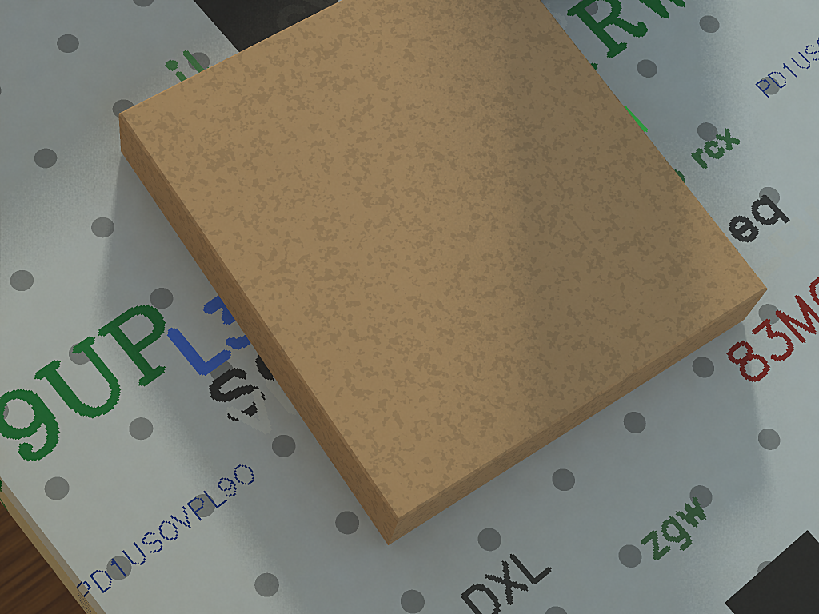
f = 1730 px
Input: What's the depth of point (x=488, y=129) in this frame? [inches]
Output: 23.6in
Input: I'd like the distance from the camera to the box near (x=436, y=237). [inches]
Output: 22.9in
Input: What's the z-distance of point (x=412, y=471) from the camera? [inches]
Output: 21.6in
